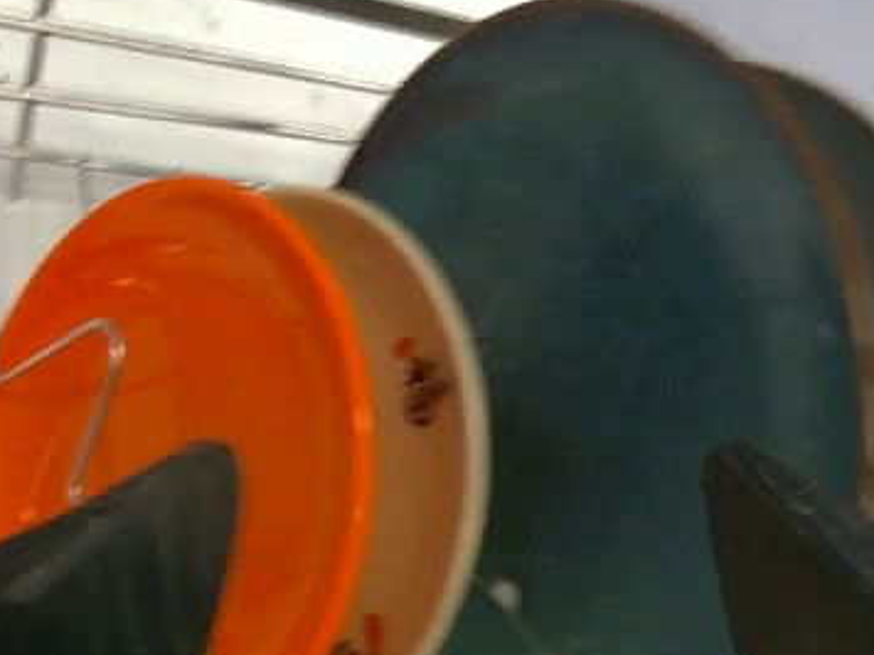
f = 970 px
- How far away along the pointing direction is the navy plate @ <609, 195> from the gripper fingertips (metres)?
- 0.085 m more.
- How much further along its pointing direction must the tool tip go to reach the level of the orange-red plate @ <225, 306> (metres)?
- The orange-red plate @ <225, 306> is 0.068 m ahead.
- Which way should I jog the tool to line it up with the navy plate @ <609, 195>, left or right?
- Right, no doubt.
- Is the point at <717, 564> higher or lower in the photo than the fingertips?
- The point at <717, 564> is lower in the photo.
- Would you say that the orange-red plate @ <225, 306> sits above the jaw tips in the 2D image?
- Yes.
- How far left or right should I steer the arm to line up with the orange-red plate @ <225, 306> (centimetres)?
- Roughly 6.0 cm to the left.
